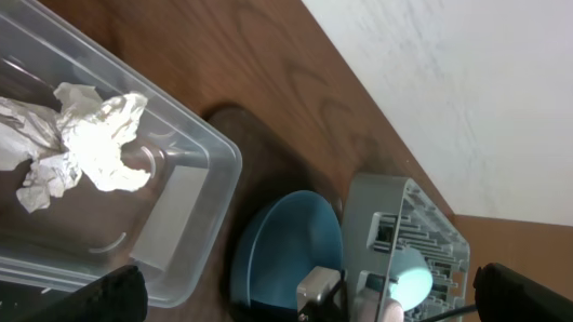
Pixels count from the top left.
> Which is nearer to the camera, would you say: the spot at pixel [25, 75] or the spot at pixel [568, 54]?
The spot at pixel [25, 75]
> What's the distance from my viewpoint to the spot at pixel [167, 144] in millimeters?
Approximately 331 millimetres
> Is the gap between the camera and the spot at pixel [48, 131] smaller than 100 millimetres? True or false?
False
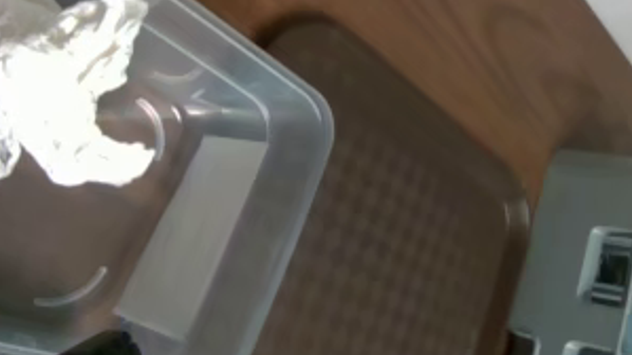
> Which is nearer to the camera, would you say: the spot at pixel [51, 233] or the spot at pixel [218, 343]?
The spot at pixel [218, 343]
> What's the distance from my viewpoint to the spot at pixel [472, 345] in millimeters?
Approximately 535 millimetres
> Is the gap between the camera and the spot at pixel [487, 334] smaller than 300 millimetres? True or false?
False
